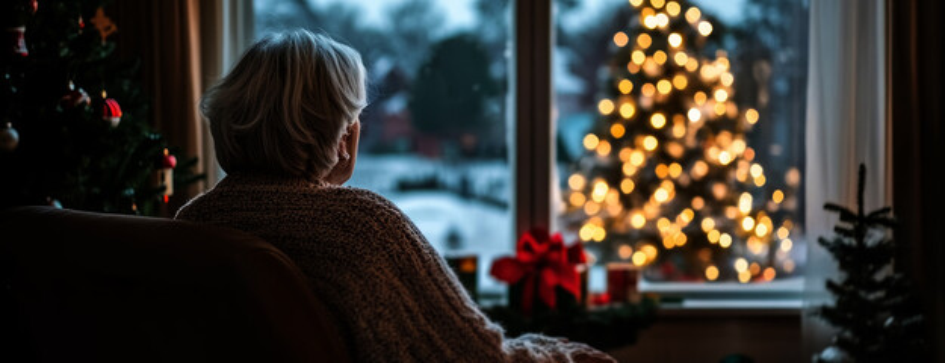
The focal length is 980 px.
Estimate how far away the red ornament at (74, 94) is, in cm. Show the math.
Edge pixels: (66, 85), (91, 101)
Physical span ≈ 7.0 cm
Apparent span = √((91 - 66)² + (101 - 85)²) = 30 px
Depth = focal length × physical span / apparent span = 980 × 7.0 / 30 = 228.7 cm
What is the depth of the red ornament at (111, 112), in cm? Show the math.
Edge pixels: (112, 98), (112, 127)
Physical span ≈ 7.1 cm
Apparent span = 127 - 98 = 29 px
Depth = focal length × physical span / apparent span = 980 × 7.1 / 29 = 239.9 cm
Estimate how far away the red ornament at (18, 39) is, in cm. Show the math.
Edge pixels: (21, 26), (21, 56)
Physical span ≈ 6.8 cm
Apparent span = 56 - 26 = 30 px
Depth = focal length × physical span / apparent span = 980 × 6.8 / 30 = 222.1 cm
